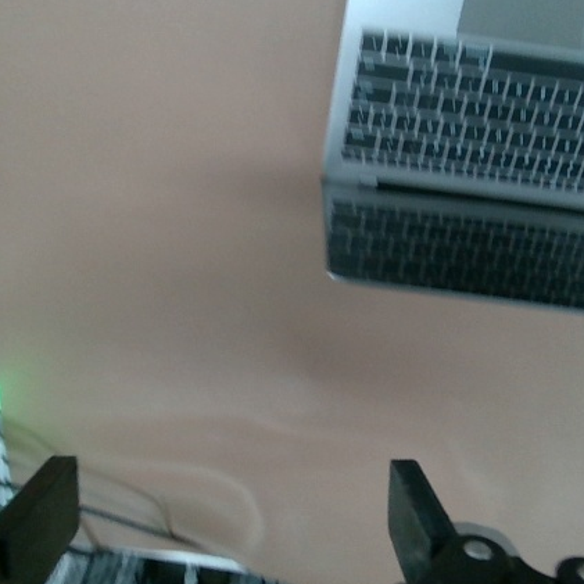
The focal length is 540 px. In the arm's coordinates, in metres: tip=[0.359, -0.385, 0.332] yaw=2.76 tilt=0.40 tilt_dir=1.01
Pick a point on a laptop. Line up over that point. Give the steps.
Laptop: pixel (522, 65)
Spot straight below the gripper: (284, 160)
Gap right in the image: about 0.183 m
Gap up in the image: about 0.076 m
Image right, in the arm's axes = (cos(yaw), sin(yaw)) = (cos(2.76), sin(2.76)) = (-0.928, 0.372)
Image up, in the arm's axes = (-sin(yaw), cos(yaw)) = (-0.372, -0.928)
Move = gap right * image right + gap up * image up = 0.183 * (-0.928, 0.372) + 0.076 * (-0.372, -0.928) = (-0.198, -0.002) m
Goal = tip + move = (0.359, -0.385) + (-0.198, -0.002) = (0.161, -0.387) m
Distance to move = sqrt((-0.198)^2 + (-0.002)^2) = 0.198 m
Lined up already (within 0.02 m)? 0.198 >= 0.02, so no
